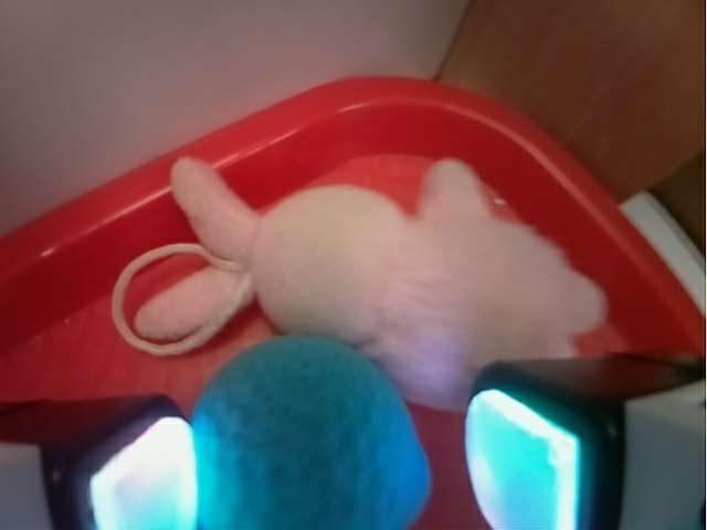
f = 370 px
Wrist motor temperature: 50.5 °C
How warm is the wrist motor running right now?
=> The wrist motor is at 50.5 °C.
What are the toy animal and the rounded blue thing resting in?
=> They are resting in a red tray with a raised, rounded rim.
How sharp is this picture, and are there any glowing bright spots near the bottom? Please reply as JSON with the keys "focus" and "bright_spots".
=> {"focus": "somewhat blurry", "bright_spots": true}
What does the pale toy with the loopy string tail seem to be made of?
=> Soft, fuzzy plush fabric
In this picture, how far from the camera is the ball seen at <309, 436>? (in inches) Just the number.
=> 2.1
